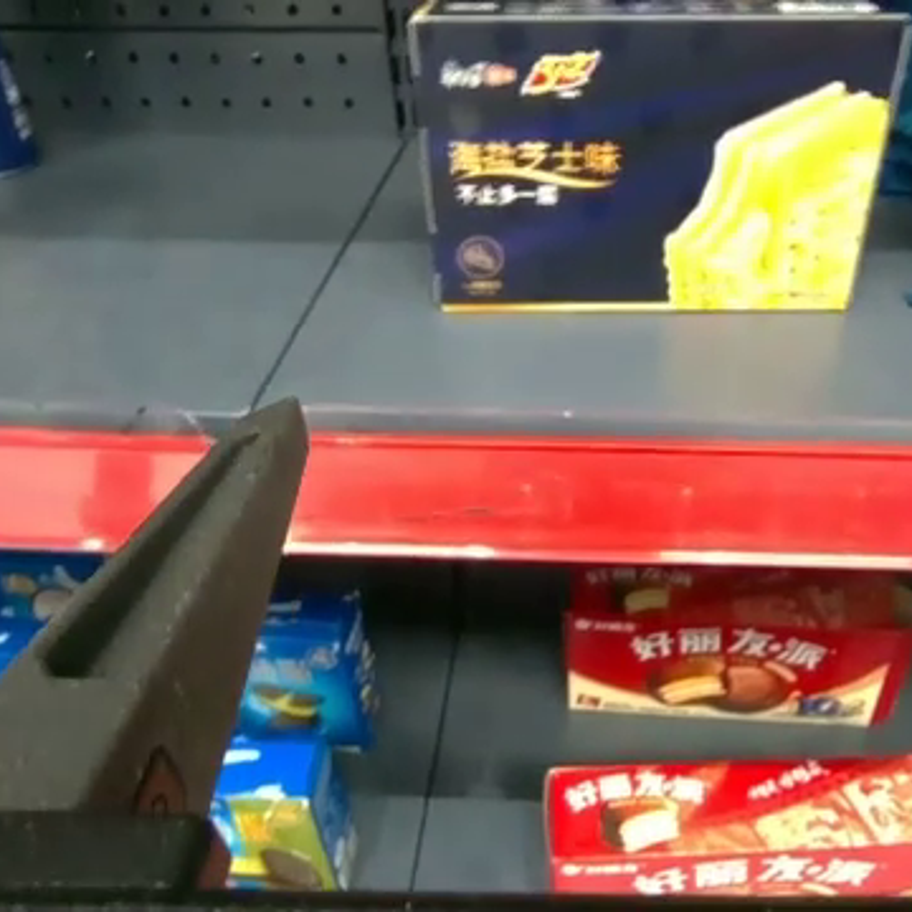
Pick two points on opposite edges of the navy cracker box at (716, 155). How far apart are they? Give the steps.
Actual size ≈ 16.5 cm
Edge pixels: (421, 155), (880, 155)
Apparent size = 880 − 421 = 459 px
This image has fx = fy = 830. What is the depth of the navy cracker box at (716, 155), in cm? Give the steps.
Distance from the camera = focal length × actual size / apparent size = 830 × 16.5 / 459 = 29.8 cm
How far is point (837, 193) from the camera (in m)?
0.307
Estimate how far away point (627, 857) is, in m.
0.463
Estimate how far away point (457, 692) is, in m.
0.674
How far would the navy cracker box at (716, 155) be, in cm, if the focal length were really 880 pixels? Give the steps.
Distance from the camera = focal length × actual size / apparent size = 880 × 16.5 / 459 = 31.6 cm
